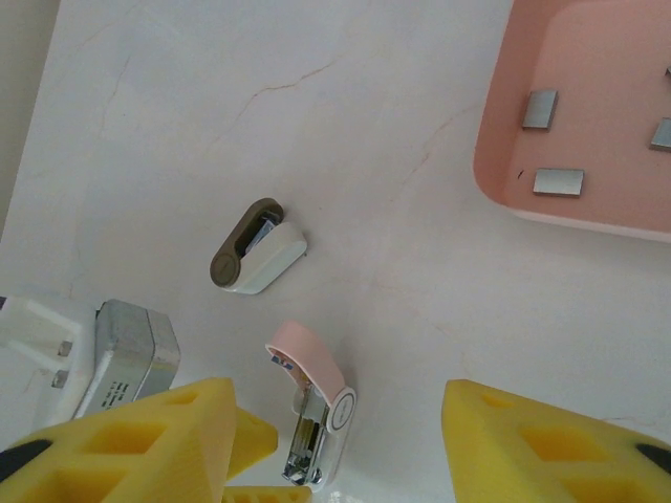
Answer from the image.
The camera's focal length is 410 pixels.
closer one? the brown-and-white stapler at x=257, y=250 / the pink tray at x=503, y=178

pink tray

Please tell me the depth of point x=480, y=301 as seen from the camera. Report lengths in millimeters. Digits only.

210

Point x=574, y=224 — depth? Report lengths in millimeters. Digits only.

180

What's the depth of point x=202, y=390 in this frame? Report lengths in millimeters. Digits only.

83

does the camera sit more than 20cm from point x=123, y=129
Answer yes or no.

Yes.

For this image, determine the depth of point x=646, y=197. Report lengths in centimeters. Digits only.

18.0

